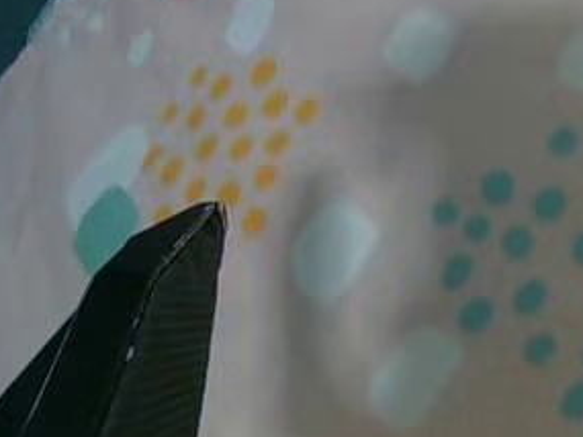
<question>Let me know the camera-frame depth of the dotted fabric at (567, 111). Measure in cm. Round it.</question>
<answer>18</answer>
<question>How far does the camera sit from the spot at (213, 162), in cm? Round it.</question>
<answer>21</answer>
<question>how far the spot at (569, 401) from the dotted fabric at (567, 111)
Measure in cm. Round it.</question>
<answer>6</answer>
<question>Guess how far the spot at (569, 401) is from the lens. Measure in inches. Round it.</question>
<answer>7</answer>
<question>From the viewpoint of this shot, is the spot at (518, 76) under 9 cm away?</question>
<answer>nope</answer>
